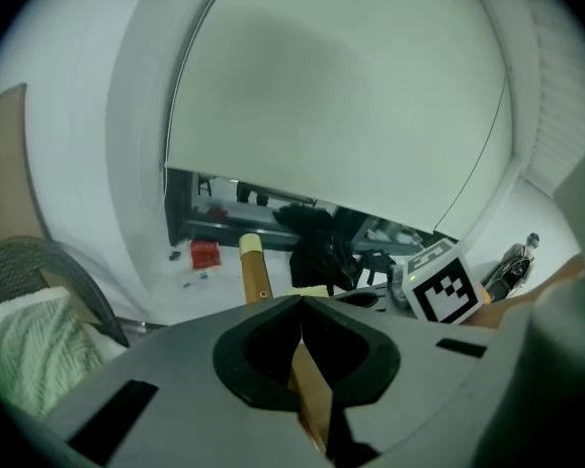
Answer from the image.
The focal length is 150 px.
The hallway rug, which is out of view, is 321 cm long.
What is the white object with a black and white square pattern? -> It is a white cube with a black and white fiducial marker on it.
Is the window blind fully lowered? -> No, mostly lowered
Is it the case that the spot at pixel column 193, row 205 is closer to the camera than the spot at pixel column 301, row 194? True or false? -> False
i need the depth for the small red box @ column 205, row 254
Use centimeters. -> 59.6 cm
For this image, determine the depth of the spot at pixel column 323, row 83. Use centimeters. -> 29.8 cm
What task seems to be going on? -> Gripping a tan stick-like object
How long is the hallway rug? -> The hallway rug is 321 cm long.
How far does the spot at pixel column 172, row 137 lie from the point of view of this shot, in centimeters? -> 30.3 cm
